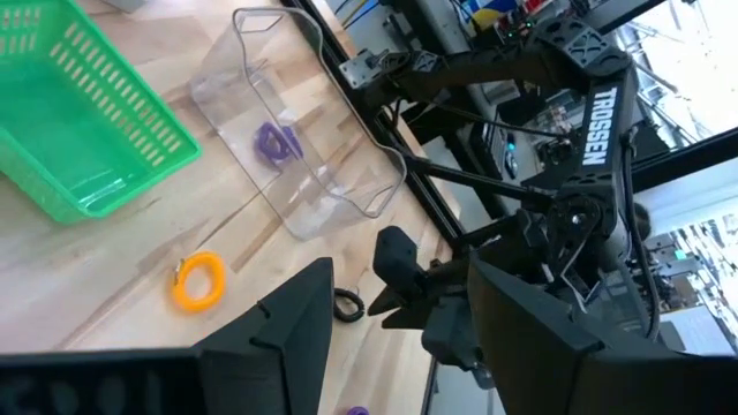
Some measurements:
Input: You're looking through the wrist camera. How would you move to aim straight at the green tray at pixel x=96, y=140? Measure in centimeters.
Output: Left by 25.0 cm, then up by 0.4 cm.
Input: In this wrist-cam shot, is the purple spring keychain at pixel x=270, y=140 on the left or the right side of the fingers?
Output: Left.
Input: Please tell me how far I should go up or down in the gripper's own frame to center on the black spring keychain at pixel x=347, y=294. Measure in centimeters.
Output: Down by 21.2 cm.
Input: Could you tell me how far to the left or right the black spring keychain at pixel x=347, y=294 is from the fingers? Measure in centimeters.
Output: Left by 4.3 cm.
Input: Estimate the left/right move needed to align the gripper with the orange keychain at pixel x=203, y=258. Measure in centimeters.
Output: Left by 17.1 cm.
Input: Estimate the distance between the camera and the black spring keychain at pixel x=347, y=294. Measure in centimeters.
Output: 48.5 cm.
